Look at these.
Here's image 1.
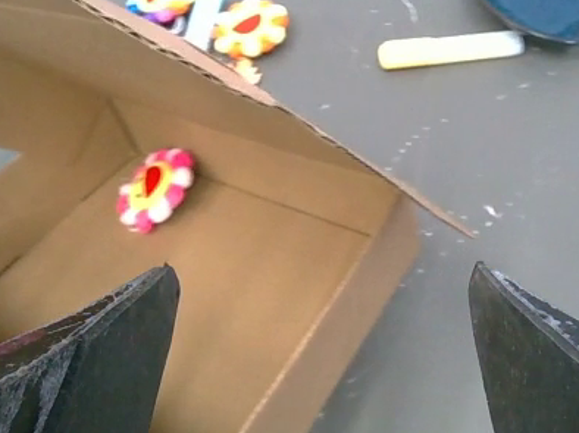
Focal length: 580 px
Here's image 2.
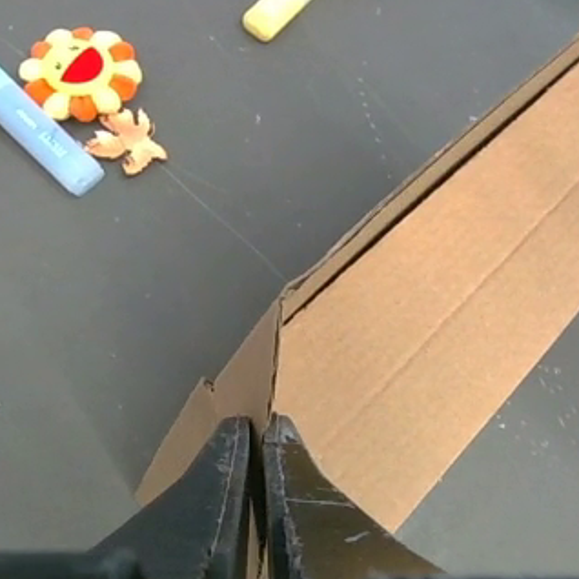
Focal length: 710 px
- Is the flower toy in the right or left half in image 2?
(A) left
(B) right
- A
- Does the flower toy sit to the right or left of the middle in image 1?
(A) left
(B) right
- A
